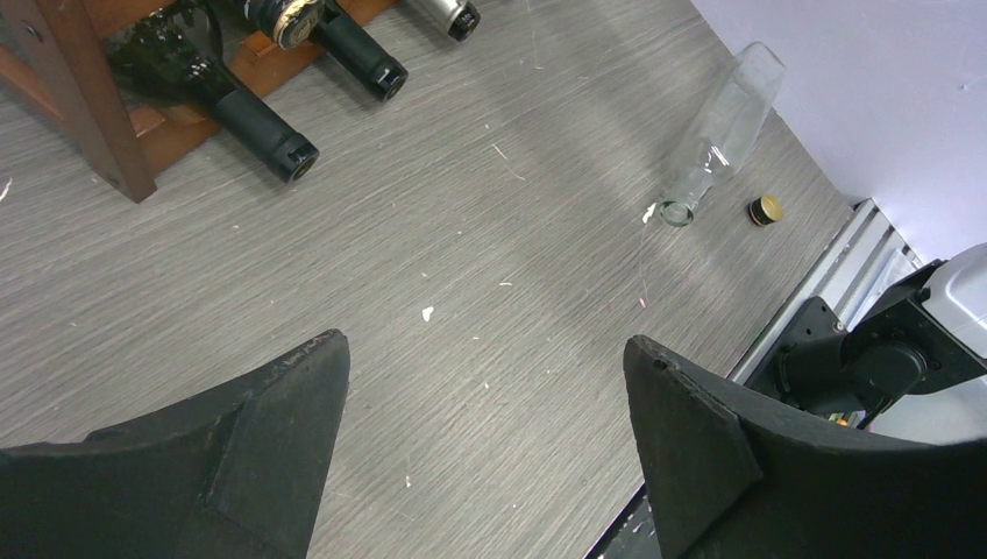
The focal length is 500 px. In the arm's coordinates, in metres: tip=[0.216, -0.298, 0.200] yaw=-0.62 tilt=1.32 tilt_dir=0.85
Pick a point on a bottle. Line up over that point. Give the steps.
Bottle: at (708, 157)
Where the gripper would land: (371, 426)
Offset right in the image ≈ 0.255 m
Offset up in the image ≈ 0.235 m
Image right, in the arm's axes = (cos(yaw), sin(yaw)) = (cos(-0.62), sin(-0.62)) = (0.814, -0.581)
Image up, in the arm's axes = (-sin(yaw), cos(yaw)) = (0.581, 0.814)
Move = offset right * image right + offset up * image up = 0.255 * (0.814, -0.581) + 0.235 * (0.581, 0.814) = (0.344, 0.043) m
Goal = tip + move = (0.216, -0.298) + (0.344, 0.043) = (0.560, -0.255) m
Length of the move = sqrt(0.344^2 + 0.043^2) = 0.347 m
Lined up to begin with (within 0.02 m)? 0.347 >= 0.02, so no
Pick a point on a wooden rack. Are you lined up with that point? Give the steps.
Wooden rack: at (135, 142)
Where the gripper would land: (371, 426)
Offset right in the image ≈ -0.144 m
Offset up in the image ≈ 0.123 m
Image right, in the arm's axes = (cos(yaw), sin(yaw)) = (cos(-0.62), sin(-0.62)) = (0.814, -0.581)
Image up, in the arm's axes = (-sin(yaw), cos(yaw)) = (0.581, 0.814)
Move = offset right * image right + offset up * image up = -0.144 * (0.814, -0.581) + 0.123 * (0.581, 0.814) = (-0.046, 0.184) m
Goal = tip + move = (0.216, -0.298) + (-0.046, 0.184) = (0.170, -0.114) m
Length of the move = sqrt((-0.046)^2 + 0.184^2) = 0.190 m
Lined up (within 0.02 m)? 0.190 >= 0.02, so no
